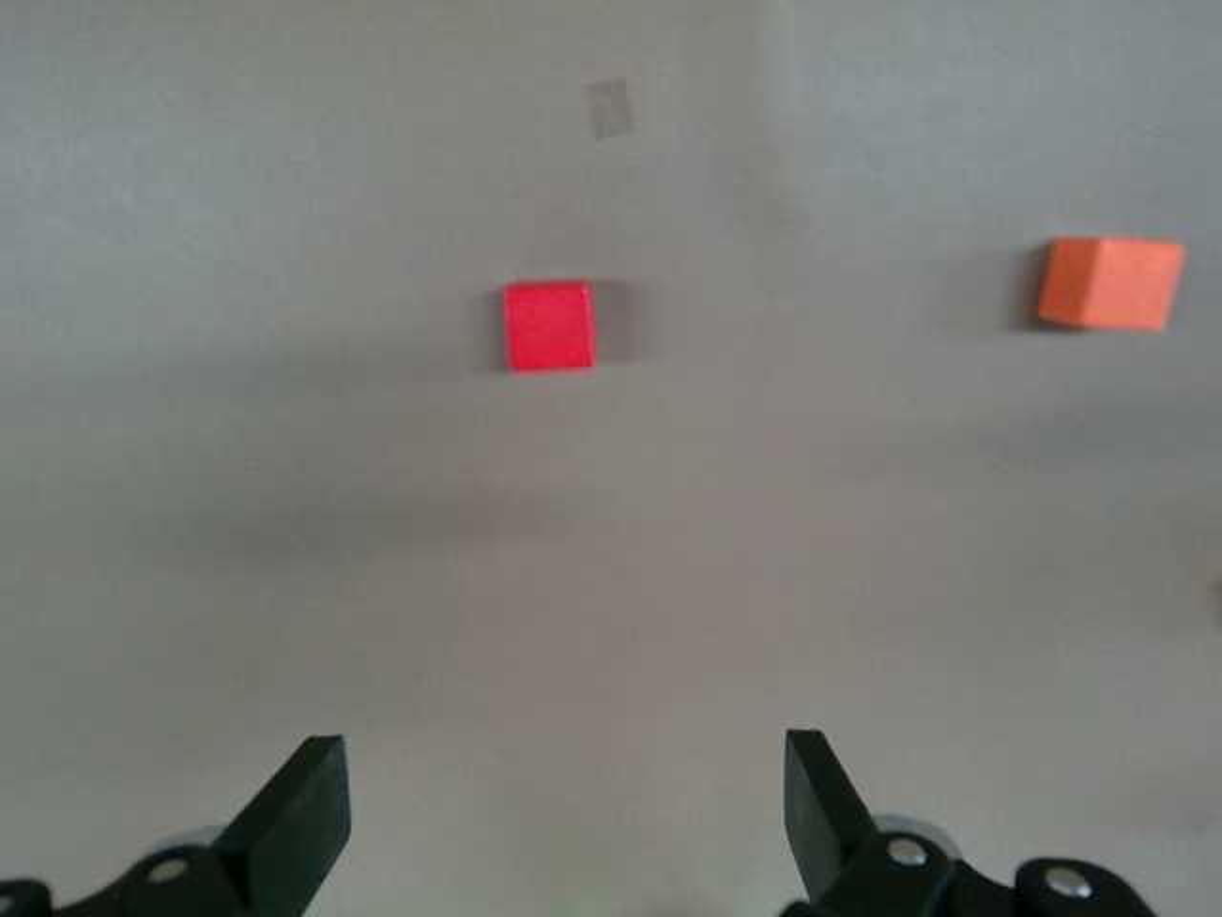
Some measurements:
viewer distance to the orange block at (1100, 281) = 41.9 cm.
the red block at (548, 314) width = 4.9 cm.
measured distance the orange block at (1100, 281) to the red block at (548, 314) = 31.6 cm.
